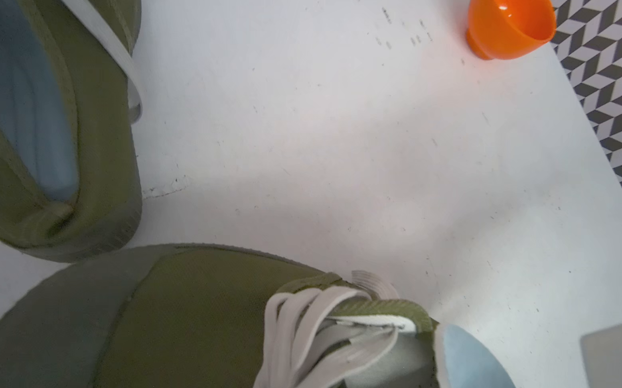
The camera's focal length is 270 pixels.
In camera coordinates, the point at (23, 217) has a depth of thirteen centimetres.
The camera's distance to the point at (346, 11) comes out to thirty-three centimetres.
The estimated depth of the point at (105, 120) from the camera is fifteen centimetres.
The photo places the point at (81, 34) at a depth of fifteen centimetres.
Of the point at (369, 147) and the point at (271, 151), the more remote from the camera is the point at (369, 147).
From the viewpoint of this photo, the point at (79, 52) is fifteen centimetres away.
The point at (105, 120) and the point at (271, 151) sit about twelve centimetres from each other.
